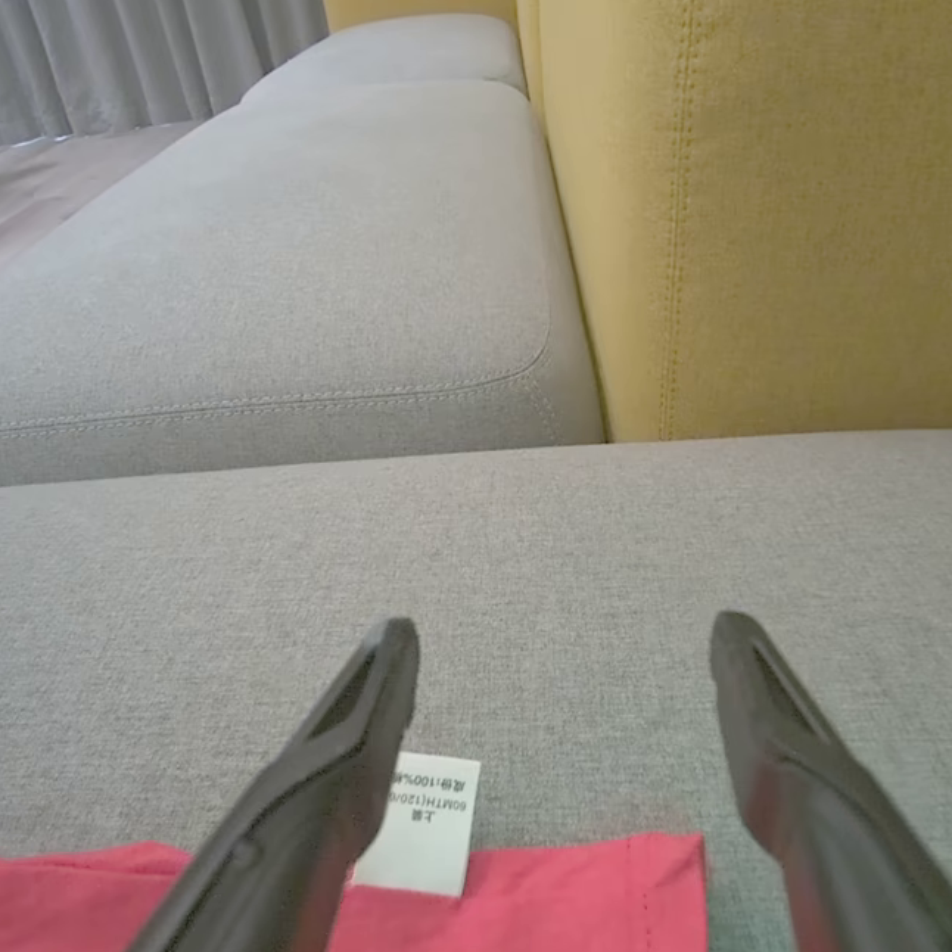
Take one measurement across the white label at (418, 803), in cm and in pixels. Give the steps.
Real size ≈ 3.1 cm
Opposite edges: (408, 890), (425, 754)
Size in pixels = √((425 - 408)² + (890 - 754)²) = 137 px
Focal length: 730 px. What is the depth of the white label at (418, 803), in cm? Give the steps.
Depth = focal length · real size / size in pixels = 730 · 3.1 / 137 = 16.5 cm
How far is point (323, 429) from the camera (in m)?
0.47
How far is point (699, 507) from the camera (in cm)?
29.7
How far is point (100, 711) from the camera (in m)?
0.22
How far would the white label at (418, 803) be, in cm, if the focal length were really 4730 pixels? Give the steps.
Depth = focal length · real size / size in pixels = 4730 · 3.1 / 137 = 107.0 cm
